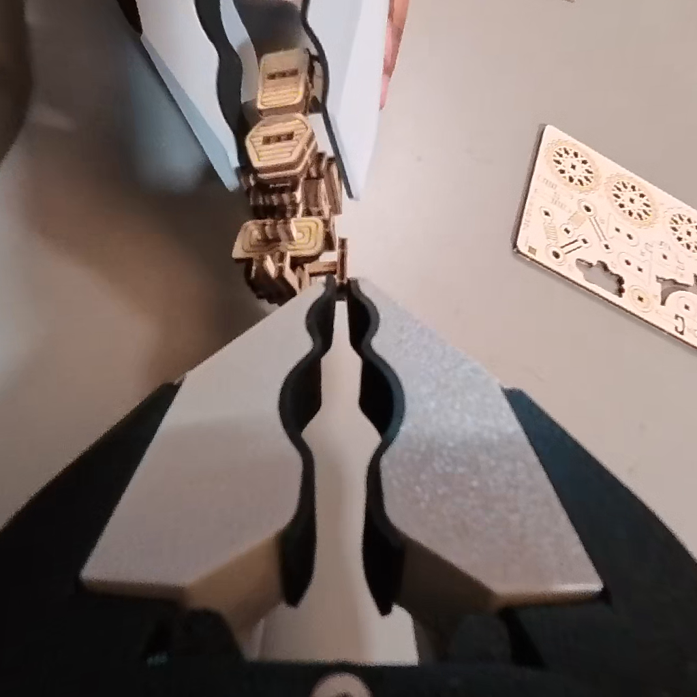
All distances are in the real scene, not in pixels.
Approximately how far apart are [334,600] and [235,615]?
103 mm

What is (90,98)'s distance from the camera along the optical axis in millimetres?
203

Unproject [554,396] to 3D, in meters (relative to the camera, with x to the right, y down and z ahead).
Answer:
(0.082, 0.018, 0.221)

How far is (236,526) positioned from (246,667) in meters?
0.020

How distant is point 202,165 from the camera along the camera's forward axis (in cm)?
20.7

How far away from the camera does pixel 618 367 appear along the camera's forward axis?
0.784 ft

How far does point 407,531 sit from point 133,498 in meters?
0.037

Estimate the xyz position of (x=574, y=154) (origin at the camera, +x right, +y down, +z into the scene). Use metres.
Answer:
(0.118, -0.102, 0.284)

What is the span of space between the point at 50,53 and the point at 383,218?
0.142m

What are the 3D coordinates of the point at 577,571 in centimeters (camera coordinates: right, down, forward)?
(2.7, 2.6, 6.7)

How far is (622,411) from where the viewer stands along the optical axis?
0.753 feet

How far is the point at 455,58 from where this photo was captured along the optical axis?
0.285m

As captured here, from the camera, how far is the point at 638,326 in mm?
252

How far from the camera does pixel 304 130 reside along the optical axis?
149mm

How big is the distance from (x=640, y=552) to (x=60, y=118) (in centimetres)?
21.7

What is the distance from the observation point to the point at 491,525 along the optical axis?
0.237 ft

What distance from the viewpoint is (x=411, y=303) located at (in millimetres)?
216
